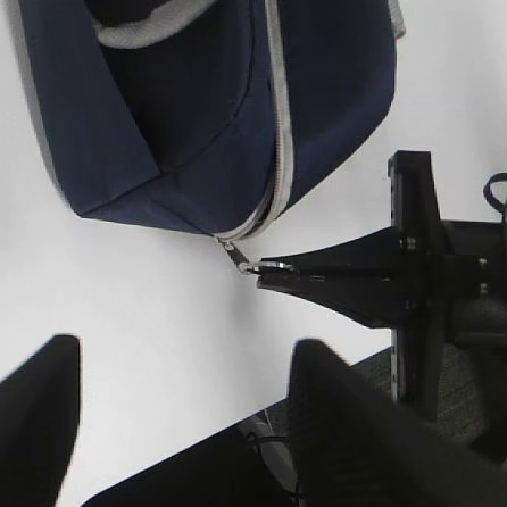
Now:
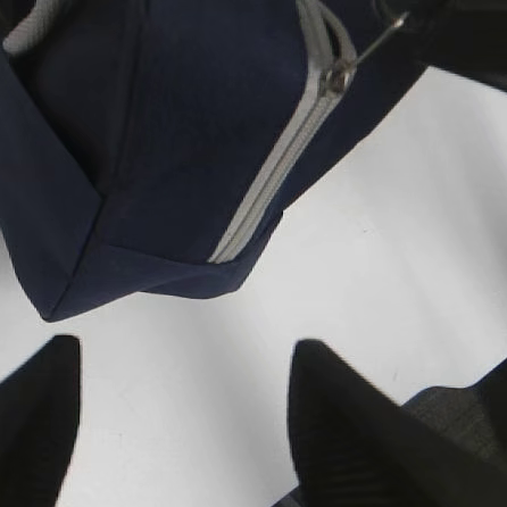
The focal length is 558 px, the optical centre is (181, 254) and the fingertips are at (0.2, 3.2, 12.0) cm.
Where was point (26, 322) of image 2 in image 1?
[57, 214]
